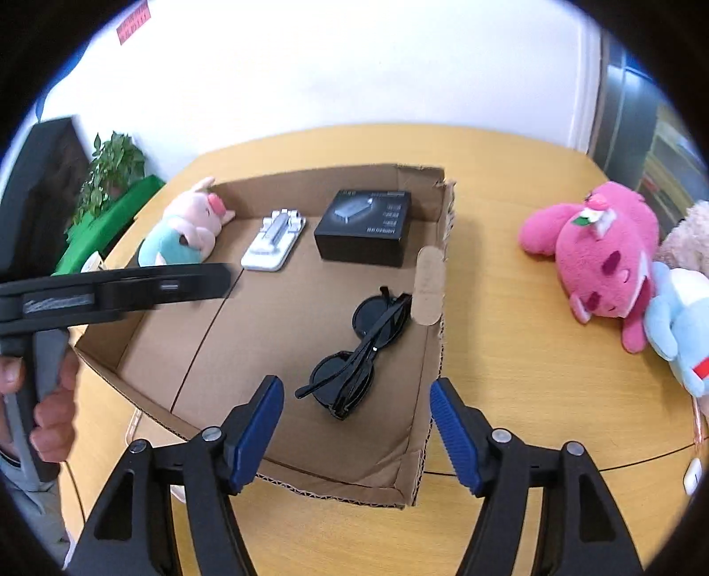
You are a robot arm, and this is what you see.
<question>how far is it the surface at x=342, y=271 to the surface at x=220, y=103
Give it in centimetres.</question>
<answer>Straight line: 85.8cm.</answer>
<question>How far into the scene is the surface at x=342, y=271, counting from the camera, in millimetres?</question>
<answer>It's about 322mm away.</answer>
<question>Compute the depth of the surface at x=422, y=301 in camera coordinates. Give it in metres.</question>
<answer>Roughly 0.203m from the viewpoint.</answer>
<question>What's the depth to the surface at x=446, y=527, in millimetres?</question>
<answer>Looks like 160mm.</answer>
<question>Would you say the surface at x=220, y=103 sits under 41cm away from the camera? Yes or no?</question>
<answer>No.</answer>
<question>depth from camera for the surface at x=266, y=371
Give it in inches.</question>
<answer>I'd estimate 10.3in.</answer>
